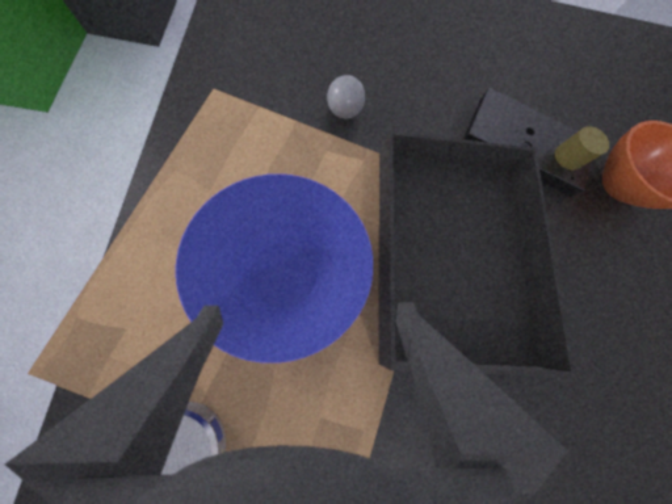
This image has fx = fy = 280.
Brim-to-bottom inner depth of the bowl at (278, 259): 7.3 cm
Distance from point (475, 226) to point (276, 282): 27.8 cm
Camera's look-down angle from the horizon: 73°
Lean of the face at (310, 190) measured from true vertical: 24°
